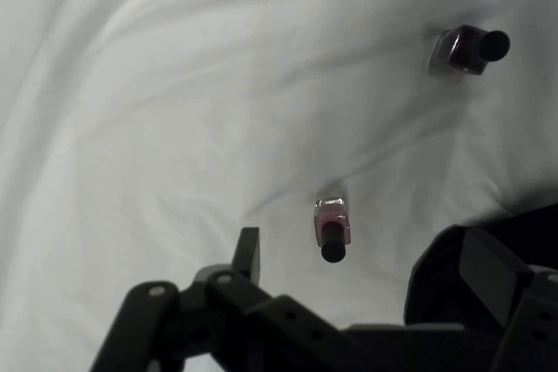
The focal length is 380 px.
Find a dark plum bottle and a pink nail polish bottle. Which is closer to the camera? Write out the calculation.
Dark plum bottle: at (467, 51), depth ≈ 24.8 cm
Pink nail polish bottle: at (331, 214), depth ≈ 29.6 cm
Comparison: 24.8 < 29.6
Closer: dark plum bottle
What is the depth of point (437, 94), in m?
0.300
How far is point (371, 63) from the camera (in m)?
0.298
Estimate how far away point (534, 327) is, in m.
0.088
